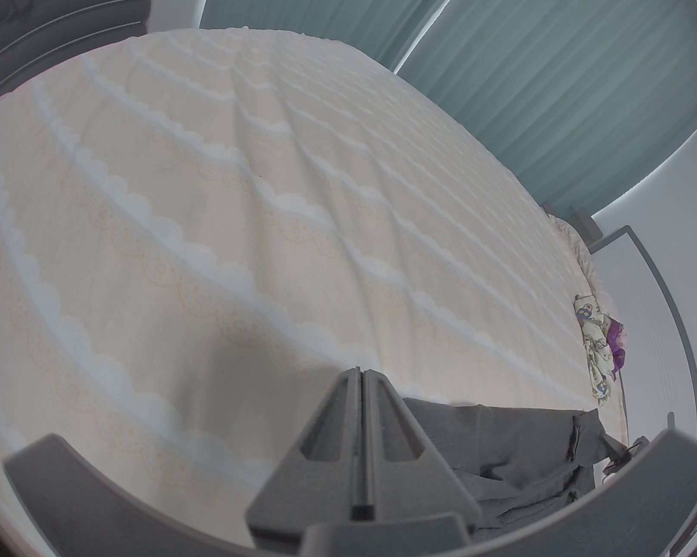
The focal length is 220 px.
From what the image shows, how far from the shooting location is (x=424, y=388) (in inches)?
5.80

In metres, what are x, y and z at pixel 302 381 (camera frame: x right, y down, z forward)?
(-0.025, 0.056, 0.115)

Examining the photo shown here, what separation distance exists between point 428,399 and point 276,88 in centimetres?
37.9

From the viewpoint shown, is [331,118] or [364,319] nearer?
[364,319]

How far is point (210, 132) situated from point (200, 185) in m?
0.066

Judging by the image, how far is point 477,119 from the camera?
1.025 m

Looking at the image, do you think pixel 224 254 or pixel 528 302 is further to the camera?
pixel 528 302

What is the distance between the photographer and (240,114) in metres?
0.173

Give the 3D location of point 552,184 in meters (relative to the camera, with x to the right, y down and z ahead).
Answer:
(1.458, -0.651, 1.131)

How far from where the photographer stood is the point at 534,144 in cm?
98.5

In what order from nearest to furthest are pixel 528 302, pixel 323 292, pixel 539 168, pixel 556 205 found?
pixel 323 292
pixel 528 302
pixel 539 168
pixel 556 205

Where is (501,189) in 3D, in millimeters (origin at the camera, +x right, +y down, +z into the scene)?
(474, -272, 568)

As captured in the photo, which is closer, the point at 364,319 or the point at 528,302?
the point at 364,319

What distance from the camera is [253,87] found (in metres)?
0.207

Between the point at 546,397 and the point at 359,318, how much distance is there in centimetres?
31.6

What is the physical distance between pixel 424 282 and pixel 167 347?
191mm

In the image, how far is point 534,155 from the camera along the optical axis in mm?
1039

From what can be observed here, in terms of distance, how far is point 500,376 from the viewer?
0.193 m

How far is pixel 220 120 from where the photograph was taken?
16.0 cm

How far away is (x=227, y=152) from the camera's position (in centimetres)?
14.9

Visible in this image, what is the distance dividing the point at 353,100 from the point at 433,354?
42.3 centimetres

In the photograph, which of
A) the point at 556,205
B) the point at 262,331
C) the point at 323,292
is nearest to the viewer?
the point at 262,331

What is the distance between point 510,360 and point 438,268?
0.142m
